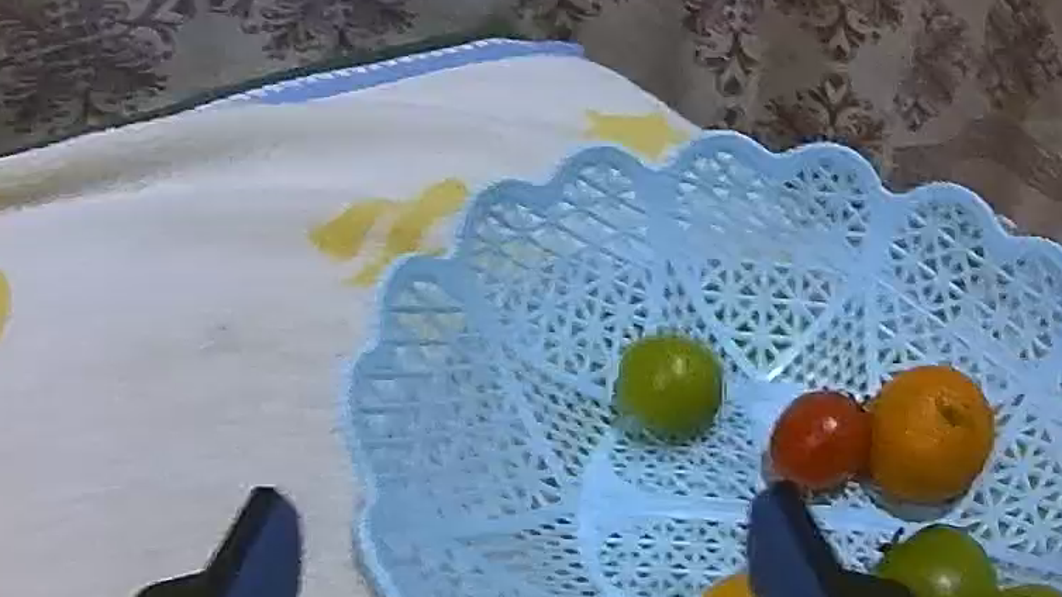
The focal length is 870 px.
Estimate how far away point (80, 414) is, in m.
0.258
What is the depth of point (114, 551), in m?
0.217
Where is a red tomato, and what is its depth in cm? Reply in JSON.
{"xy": [819, 440], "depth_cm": 21.8}
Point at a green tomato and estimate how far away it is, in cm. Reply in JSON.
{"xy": [668, 386], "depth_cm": 23.0}
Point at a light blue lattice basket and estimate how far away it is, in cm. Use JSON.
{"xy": [478, 334], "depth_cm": 23.4}
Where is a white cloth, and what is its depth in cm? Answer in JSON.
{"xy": [140, 334], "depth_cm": 28.6}
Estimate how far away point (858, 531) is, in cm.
21.6
